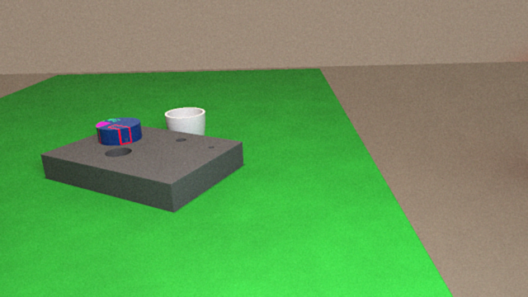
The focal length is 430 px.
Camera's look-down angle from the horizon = 20 deg
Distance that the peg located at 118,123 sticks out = 2.1 cm
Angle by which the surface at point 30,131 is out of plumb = 90 deg
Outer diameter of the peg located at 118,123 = 5.4 cm
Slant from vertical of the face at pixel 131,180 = 1 deg
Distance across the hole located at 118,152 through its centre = 3.1 cm
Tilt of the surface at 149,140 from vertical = 90 deg
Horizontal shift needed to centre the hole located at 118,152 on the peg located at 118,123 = 5.2 cm
